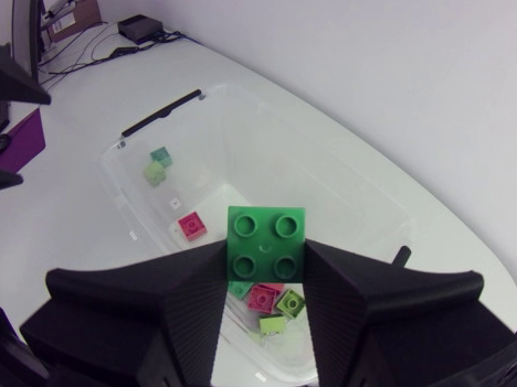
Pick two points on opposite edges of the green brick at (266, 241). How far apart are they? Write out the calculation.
Actual size ~ 3.0 cm
Opposite edges: (266, 207), (266, 282)
Size in pixels = 282 - 207 = 75 px
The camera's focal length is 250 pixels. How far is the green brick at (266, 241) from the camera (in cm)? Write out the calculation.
Depth = focal length * actual size / size in pixels = 250 * 3.0 / 75 = 10.0 cm
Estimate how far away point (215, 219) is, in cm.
38.2
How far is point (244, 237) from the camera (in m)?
0.094
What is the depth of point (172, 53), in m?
0.687
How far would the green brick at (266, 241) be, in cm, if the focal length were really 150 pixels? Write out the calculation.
Depth = focal length * actual size / size in pixels = 150 * 3.0 / 75 = 6.0 cm
